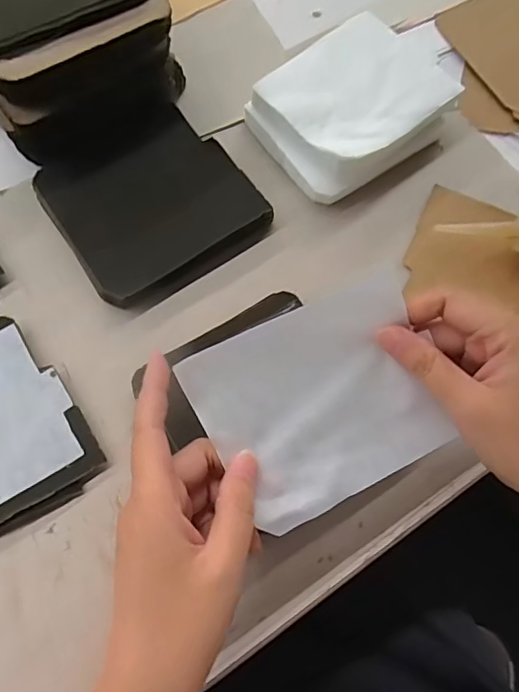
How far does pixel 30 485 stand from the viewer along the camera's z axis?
33.0 cm

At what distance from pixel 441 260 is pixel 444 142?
11.2 centimetres

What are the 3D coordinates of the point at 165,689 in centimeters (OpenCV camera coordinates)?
(-3.9, 14.3, 21.7)

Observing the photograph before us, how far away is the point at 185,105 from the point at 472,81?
0.805ft

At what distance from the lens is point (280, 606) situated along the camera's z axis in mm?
314

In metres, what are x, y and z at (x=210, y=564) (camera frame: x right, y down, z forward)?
(-0.022, 0.098, 0.234)

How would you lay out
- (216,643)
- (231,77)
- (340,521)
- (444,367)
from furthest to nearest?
1. (231,77)
2. (340,521)
3. (444,367)
4. (216,643)

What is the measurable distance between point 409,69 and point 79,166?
0.867 feet

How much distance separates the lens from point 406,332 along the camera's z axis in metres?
0.274

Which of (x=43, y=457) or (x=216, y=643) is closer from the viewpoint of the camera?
(x=216, y=643)

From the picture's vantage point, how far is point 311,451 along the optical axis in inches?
10.98

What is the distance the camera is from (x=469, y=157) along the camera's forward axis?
0.422 m

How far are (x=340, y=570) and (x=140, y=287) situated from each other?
8.99 inches

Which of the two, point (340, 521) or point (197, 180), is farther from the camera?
point (197, 180)

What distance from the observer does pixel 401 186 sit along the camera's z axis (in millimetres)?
419

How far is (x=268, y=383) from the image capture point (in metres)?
0.281

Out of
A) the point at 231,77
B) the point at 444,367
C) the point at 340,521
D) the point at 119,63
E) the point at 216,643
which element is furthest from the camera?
the point at 231,77

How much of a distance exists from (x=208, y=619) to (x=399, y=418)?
0.462 feet

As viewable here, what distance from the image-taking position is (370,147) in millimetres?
370

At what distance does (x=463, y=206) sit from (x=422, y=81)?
0.100m

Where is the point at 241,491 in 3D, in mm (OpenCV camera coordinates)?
(-9, 71, 255)

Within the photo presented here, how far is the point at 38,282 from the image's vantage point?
1.268 ft

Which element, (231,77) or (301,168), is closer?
(301,168)
